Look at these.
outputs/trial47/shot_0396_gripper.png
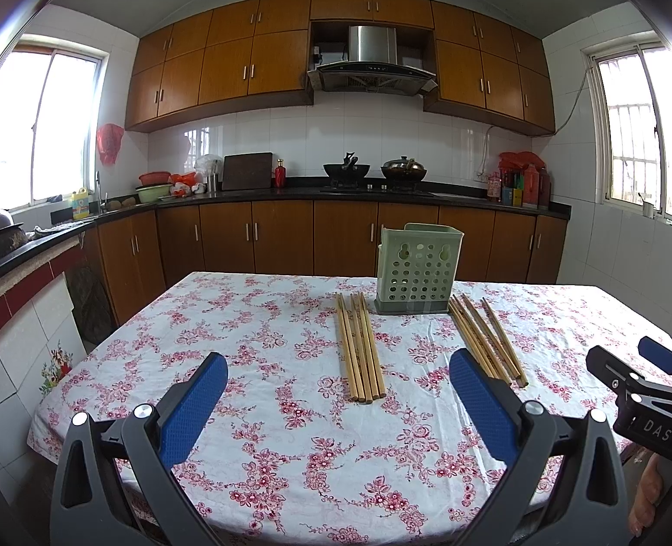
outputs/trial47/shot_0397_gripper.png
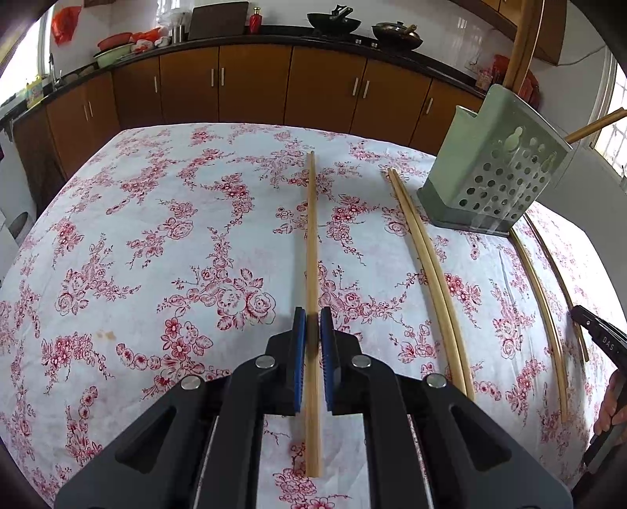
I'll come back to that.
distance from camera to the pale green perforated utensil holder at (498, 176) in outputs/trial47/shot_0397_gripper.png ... 15.8 cm
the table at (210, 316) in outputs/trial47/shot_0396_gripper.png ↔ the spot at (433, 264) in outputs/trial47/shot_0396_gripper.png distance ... 37.3 cm
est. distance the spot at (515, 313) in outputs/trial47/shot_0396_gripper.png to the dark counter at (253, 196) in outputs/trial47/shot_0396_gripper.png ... 149.1 cm
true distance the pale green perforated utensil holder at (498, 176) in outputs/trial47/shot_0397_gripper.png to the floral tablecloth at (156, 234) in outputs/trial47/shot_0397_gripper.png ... 28.3 cm
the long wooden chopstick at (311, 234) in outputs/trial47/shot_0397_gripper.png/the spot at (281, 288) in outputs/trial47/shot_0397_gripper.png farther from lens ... the long wooden chopstick at (311, 234) in outputs/trial47/shot_0397_gripper.png
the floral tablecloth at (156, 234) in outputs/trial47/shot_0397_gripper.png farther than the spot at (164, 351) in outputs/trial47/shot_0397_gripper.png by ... 4.7 cm
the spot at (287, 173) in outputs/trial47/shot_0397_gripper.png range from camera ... 21.7 cm
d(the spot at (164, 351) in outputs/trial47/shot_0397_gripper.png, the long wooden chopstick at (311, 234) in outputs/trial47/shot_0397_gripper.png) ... 12.0 cm
